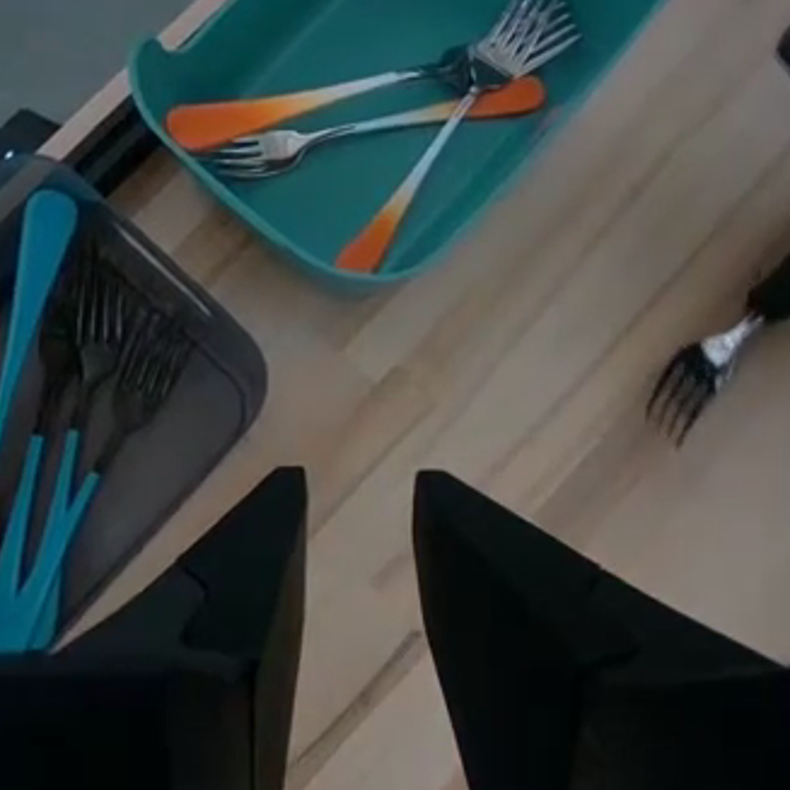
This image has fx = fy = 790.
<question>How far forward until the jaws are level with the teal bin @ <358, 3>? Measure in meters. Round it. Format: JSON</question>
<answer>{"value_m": 0.33}</answer>
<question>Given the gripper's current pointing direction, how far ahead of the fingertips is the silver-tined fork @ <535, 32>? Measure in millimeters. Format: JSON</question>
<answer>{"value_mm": 312}</answer>
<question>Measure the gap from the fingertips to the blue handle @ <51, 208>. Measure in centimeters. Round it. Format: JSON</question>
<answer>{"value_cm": 24}</answer>
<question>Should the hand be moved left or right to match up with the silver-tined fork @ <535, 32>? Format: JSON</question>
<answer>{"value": "right"}</answer>
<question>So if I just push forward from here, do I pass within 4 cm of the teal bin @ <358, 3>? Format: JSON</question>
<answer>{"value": false}</answer>
